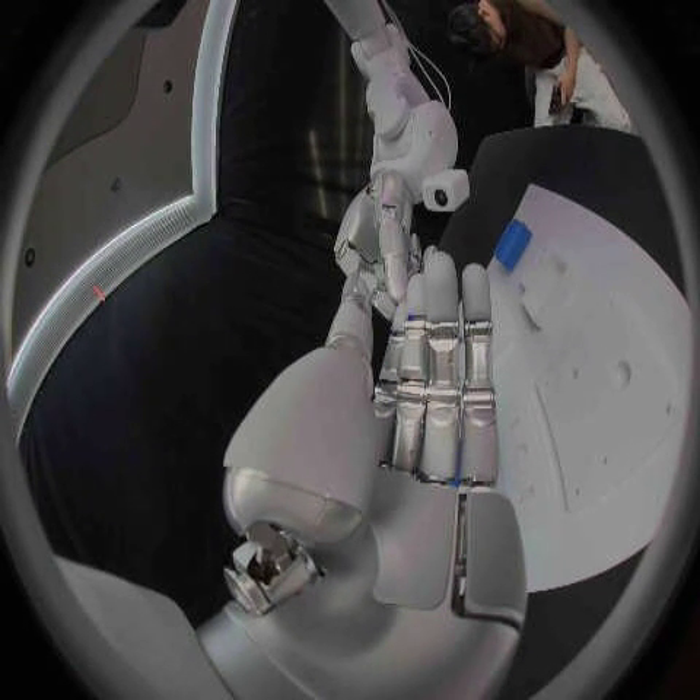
Question: What's the camera's distance to the surface at (216, 172)?
Answer: roughly 50.3 inches

Question: How far is the surface at (199, 296) from me, looking through this camera?
Answer: roughly 37.5 inches

Question: how far away is the surface at (515, 458) from the camera in this shot
Answer: roughly 6.1 inches

Question: What's the depth to the surface at (266, 295)?
Answer: roughly 43.2 inches

Question: Judging from the image, how far is the surface at (206, 229) from the surface at (254, 232)?
Answer: roughly 18.9 inches

Question: Order the surface at (206, 229) and the surface at (292, 172) by distance to the camera: which is closest?
Answer: the surface at (292, 172)

Question: Does the surface at (254, 232) fall at a range of less than 100 inches from the camera?
Answer: yes

